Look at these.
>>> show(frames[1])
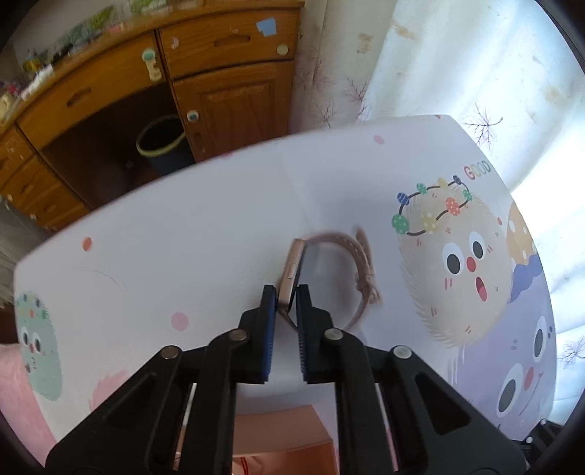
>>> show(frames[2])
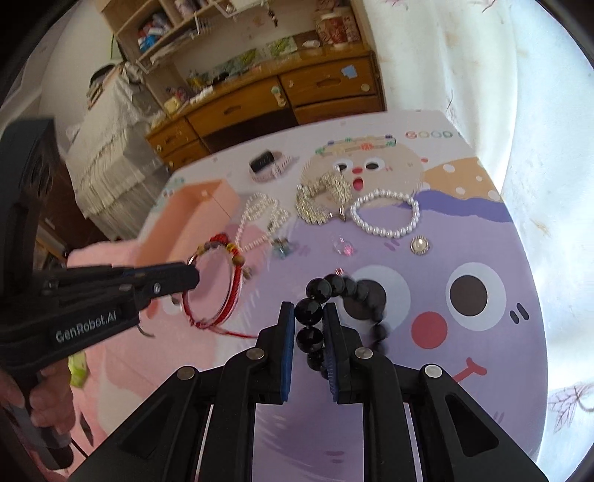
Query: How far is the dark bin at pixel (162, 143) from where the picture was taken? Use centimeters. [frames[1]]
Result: 74.6 centimeters.
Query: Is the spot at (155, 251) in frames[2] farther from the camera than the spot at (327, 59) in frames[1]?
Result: No.
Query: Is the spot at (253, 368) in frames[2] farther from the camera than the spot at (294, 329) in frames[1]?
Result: No.
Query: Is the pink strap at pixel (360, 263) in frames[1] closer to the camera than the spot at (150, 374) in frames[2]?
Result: Yes.
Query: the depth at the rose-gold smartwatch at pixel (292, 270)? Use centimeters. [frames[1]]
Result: 12.6 centimeters.
